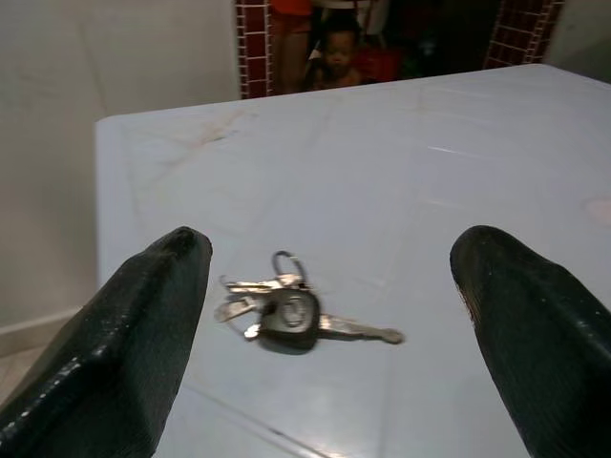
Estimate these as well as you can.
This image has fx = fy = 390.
Operator: Is the surface at (202, 49) nearer than 200 cm to the camera or not?
Robot: Yes.
Operator: What's the difference between how far the surface at (95, 100) is and how far the surface at (149, 232) is from the camera, in centimetres?
Robot: Around 54.3 cm.
Operator: Order the surface at (145, 36) and the surface at (306, 409) by distance to the camera: which is closest?
Robot: The surface at (306, 409).
Operator: Work out how far the surface at (306, 409) is from the surface at (149, 232). Report lengths in centimetres.
Robot: Around 17.2 cm.
